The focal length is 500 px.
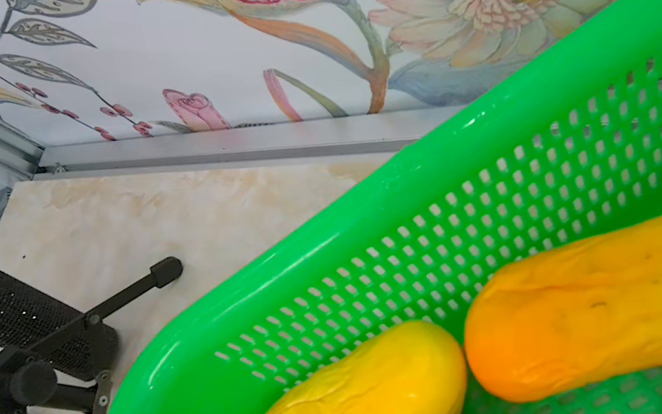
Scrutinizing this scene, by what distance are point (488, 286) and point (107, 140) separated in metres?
0.434

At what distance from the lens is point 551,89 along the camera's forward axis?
16.9cm

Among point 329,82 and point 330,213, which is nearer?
point 330,213

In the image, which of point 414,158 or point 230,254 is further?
point 230,254

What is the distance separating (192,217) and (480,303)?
24.7 cm

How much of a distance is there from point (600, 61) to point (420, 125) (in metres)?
0.163

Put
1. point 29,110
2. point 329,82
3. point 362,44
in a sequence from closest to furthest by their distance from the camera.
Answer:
point 362,44, point 329,82, point 29,110

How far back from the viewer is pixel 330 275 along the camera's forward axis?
0.648 feet

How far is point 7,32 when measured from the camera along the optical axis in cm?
37.8

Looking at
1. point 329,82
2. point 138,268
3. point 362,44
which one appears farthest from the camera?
point 138,268

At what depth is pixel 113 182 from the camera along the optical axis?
447 millimetres

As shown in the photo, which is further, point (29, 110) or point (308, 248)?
point (29, 110)

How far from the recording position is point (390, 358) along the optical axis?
19.7 cm

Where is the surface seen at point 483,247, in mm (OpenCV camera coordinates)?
(63, 16, 202)

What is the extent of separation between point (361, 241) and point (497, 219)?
0.055 meters

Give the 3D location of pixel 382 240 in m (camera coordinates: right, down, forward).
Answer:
(0.020, 0.012, 0.191)

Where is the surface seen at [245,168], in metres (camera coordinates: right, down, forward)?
(-0.065, -0.027, 0.390)

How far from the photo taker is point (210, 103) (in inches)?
15.50

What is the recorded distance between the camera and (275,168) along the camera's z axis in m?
0.353

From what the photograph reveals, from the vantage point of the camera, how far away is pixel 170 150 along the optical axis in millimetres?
454

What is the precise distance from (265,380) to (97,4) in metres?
0.239

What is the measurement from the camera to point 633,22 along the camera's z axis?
0.530 feet

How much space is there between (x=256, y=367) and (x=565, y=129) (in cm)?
15.5
